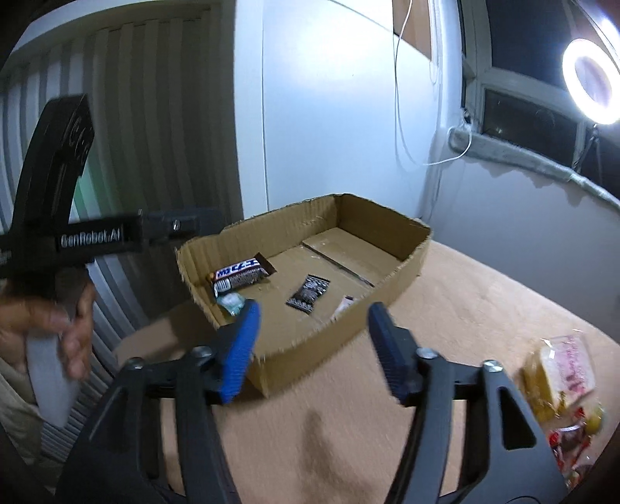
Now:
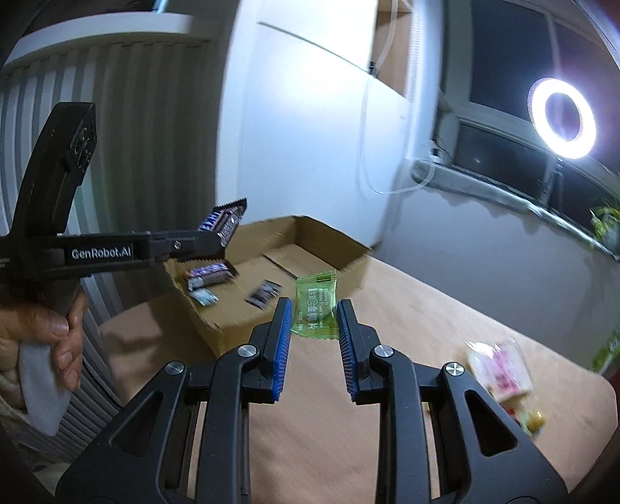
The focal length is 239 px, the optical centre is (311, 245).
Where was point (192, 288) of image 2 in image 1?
[218, 293]
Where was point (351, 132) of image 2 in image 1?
[386, 99]
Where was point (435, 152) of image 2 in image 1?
[468, 120]
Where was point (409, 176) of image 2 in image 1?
[446, 146]
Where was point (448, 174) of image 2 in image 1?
[487, 143]
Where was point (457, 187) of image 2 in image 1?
[498, 156]
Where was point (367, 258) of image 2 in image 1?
[428, 239]
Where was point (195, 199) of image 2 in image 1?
[215, 186]
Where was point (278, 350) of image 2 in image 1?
on the gripper
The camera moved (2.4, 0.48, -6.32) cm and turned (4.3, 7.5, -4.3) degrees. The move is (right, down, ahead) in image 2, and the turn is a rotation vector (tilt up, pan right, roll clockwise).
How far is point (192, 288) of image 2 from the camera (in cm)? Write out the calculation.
Match in image 1: (218, 293)
Lens distortion: too large to triangulate
Depth by eye: about 28.4 cm
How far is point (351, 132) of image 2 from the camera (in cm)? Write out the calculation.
Match in image 1: (386, 99)
Lens distortion: too large to triangulate
Depth by eye: about 49.7 cm
